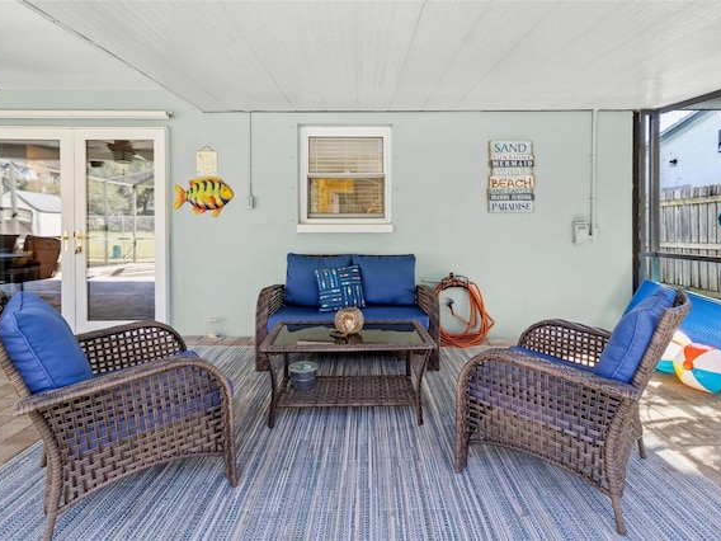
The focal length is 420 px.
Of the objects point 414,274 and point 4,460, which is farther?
point 414,274

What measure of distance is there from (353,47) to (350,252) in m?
2.12

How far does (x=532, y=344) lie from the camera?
8.26 feet

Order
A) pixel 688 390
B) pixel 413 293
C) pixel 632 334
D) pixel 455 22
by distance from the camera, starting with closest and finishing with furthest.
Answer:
pixel 632 334 < pixel 455 22 < pixel 688 390 < pixel 413 293

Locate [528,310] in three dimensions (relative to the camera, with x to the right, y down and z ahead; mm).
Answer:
(1824, 434, 4525)

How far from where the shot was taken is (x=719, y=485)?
1.89 meters

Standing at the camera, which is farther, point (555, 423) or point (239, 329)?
point (239, 329)

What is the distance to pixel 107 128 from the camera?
14.6 ft

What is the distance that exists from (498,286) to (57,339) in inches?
154

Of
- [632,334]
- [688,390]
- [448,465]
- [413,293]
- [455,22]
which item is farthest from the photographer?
[413,293]

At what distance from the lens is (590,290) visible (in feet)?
14.8

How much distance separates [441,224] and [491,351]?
2.70m

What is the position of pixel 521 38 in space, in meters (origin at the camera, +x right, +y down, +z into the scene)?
(1.05, -1.51, 2.73)

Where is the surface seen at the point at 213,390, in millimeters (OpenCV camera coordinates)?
(-659, 541, 1911)

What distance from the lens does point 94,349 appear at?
88.6 inches

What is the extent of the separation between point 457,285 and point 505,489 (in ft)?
8.89

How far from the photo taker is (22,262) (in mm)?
4565

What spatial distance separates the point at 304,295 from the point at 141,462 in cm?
225

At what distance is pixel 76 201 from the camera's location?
446 cm

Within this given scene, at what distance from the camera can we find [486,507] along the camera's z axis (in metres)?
1.76

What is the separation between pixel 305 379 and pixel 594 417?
64.0 inches

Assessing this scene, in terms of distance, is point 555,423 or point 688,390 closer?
point 555,423

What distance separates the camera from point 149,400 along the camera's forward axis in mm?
1770
